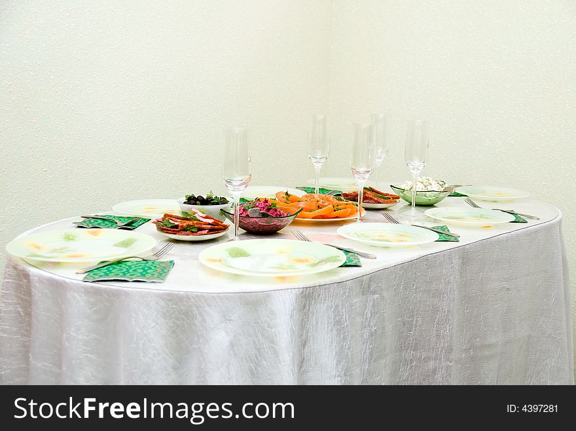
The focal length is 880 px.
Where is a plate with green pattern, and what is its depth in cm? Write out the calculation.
Pixel: (80, 245)
Edge pixels: (6, 248), (155, 243)
Apparent size = √((155 − 6)² + (248 − 243)²) = 149 px
Actual size ≈ 27.1 cm
Depth = focal length × actual size ÷ apparent size = 880 × 27.1 ÷ 149 = 160.1 cm
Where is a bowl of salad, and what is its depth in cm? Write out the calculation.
Pixel: (262, 217)
Edge pixels: (221, 213), (297, 216)
Apparent size = √((297 − 221)² + (216 − 213)²) = 76 px
Actual size ≈ 15.1 cm
Depth = focal length × actual size ÷ apparent size = 880 × 15.1 ÷ 76 = 174.8 cm
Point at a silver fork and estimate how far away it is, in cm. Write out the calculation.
Pixel: (145, 258)
Edge pixels: (76, 271), (171, 249)
Apparent size = √((171 − 76)² + (271 − 249)²) = 98 px
Actual size ≈ 18.0 cm
Depth = focal length × actual size ÷ apparent size = 880 × 18.0 ÷ 98 = 161.6 cm
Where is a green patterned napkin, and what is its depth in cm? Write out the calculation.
Pixel: (132, 271)
Edge pixels: (84, 276), (171, 268)
Apparent size = √((171 − 84)² + (276 − 268)²) = 87 px
Actual size ≈ 14.5 cm
Depth = focal length × actual size ÷ apparent size = 880 × 14.5 ÷ 87 = 146.7 cm
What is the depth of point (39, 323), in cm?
146.7
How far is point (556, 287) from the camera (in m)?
2.041
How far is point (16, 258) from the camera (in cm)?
151.5
